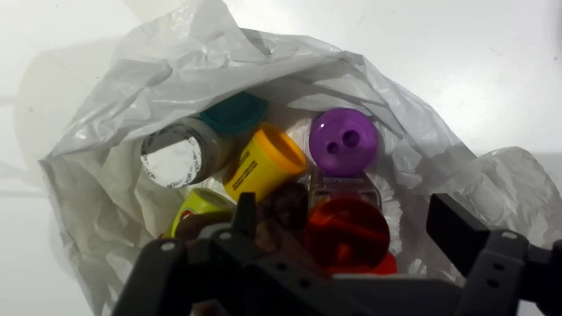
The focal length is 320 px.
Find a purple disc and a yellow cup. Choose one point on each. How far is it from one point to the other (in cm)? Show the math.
Purple disc: at (342, 138), depth ≈ 20.9 cm
Yellow cup: at (272, 159), depth ≈ 22.6 cm
Difference across the image ≈ 4.8 cm
Depth difference = 22.6 - 20.9 = 1.7 cm
Total distance = √(difference across the image² + depth difference²) = √(4.8² + 1.7²) = 5.1 cm
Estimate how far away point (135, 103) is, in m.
0.161
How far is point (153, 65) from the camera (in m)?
0.177
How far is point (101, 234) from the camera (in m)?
0.197
